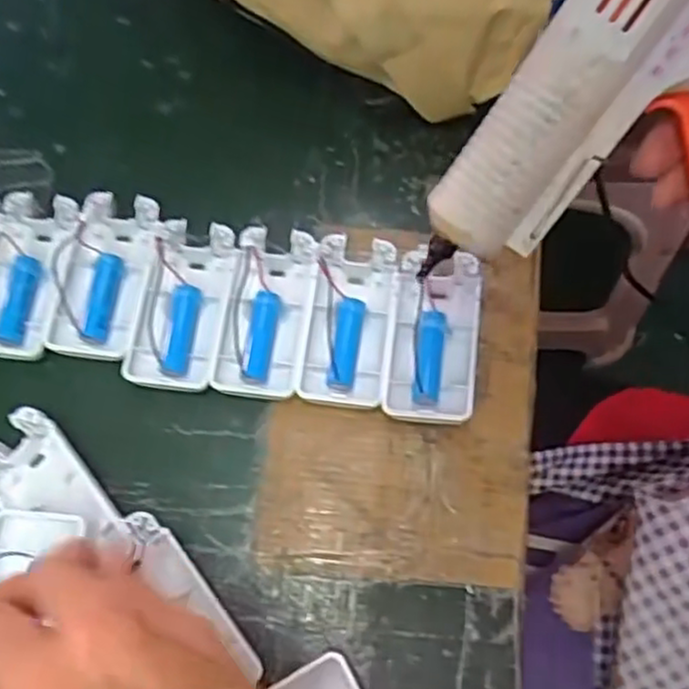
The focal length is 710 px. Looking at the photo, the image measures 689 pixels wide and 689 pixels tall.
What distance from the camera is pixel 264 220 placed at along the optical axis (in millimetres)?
413

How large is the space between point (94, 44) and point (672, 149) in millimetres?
360

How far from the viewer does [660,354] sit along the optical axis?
111.3 cm

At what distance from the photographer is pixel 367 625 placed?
0.342 meters

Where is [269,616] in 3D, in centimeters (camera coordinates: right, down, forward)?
(-3.6, 13.1, 34.2)

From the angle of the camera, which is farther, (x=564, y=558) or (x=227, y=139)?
(x=564, y=558)

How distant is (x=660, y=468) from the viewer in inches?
18.50

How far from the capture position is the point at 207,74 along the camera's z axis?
44.4 centimetres

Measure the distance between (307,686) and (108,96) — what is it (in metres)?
0.362

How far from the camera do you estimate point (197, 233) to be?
1.358ft

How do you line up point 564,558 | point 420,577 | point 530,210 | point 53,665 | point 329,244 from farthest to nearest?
point 564,558 > point 329,244 > point 420,577 > point 530,210 > point 53,665

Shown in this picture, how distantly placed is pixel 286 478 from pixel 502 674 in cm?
13.9

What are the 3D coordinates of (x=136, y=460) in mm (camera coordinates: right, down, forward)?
(-108, 60, 371)

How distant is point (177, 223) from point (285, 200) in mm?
64

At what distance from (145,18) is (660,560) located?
441mm

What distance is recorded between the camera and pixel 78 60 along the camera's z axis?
1.491ft

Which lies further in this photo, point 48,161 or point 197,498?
point 48,161

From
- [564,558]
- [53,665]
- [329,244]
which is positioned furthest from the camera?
[564,558]

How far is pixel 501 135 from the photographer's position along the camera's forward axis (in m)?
0.280

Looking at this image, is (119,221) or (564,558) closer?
(119,221)

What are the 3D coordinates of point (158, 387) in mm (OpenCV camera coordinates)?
(-98, 23, 376)

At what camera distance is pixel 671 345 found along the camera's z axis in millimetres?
1108

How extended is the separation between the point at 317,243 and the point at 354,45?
106 mm
